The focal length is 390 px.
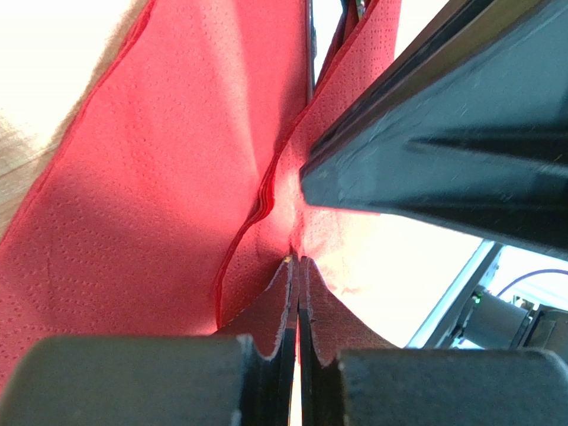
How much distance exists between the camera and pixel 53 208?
0.080m

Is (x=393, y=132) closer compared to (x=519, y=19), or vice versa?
(x=519, y=19)

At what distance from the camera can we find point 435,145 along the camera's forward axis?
0.296 feet

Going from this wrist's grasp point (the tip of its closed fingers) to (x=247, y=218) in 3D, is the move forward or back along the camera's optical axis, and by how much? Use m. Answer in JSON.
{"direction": "back", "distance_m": 0.028}

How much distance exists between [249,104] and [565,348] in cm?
40.6

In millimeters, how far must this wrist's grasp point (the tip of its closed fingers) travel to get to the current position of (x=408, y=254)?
132

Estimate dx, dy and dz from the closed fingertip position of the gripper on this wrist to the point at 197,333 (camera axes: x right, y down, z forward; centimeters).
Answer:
(-3.3, 1.8, -2.6)

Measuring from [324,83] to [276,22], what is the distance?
26mm

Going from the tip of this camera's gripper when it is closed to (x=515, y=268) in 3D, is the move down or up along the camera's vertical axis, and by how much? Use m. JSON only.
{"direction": "down", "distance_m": 0.057}

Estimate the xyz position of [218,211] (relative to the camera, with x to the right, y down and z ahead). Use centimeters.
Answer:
(-1.9, 0.0, 11.2)

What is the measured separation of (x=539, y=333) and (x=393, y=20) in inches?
15.30

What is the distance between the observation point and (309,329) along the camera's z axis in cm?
7.8

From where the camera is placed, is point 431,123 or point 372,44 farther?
point 372,44

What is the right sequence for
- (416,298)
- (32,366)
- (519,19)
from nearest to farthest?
(32,366) → (519,19) → (416,298)

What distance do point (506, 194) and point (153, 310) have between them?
0.099 m

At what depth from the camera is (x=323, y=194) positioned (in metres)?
0.111

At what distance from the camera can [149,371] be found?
0.031m

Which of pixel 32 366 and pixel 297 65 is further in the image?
pixel 297 65

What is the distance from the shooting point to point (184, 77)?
8.9 centimetres

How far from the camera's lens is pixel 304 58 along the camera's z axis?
0.375ft

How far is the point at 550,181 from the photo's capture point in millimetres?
91

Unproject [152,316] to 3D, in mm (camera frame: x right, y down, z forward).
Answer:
(-36, 29, 107)

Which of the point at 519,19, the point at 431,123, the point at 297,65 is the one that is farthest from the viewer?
the point at 297,65

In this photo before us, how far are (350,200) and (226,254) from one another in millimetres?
41

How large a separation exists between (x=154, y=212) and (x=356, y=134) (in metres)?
0.054

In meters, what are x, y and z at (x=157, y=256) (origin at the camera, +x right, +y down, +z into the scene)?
(-0.033, 0.011, 0.101)

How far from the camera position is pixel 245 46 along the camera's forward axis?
0.098 meters
